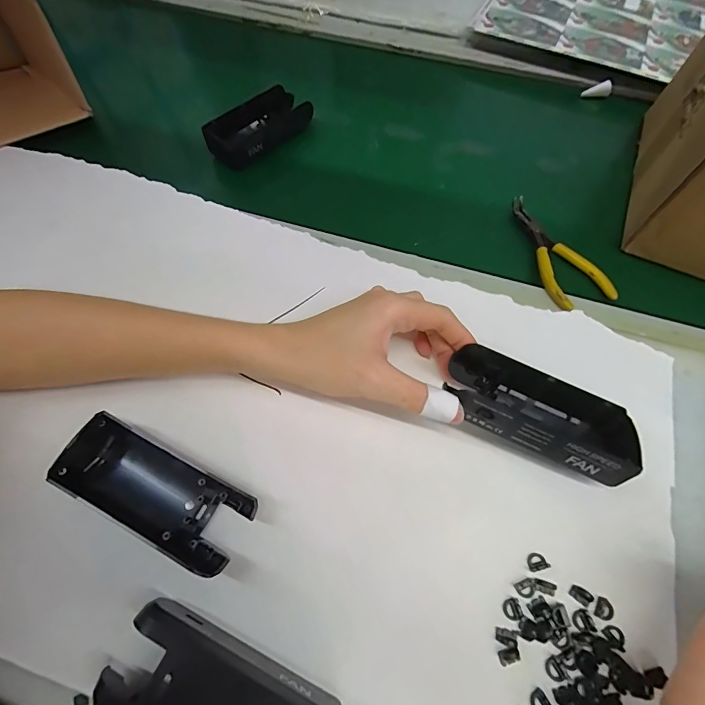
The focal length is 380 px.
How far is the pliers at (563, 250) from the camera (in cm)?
31.9
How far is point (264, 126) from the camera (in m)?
0.370
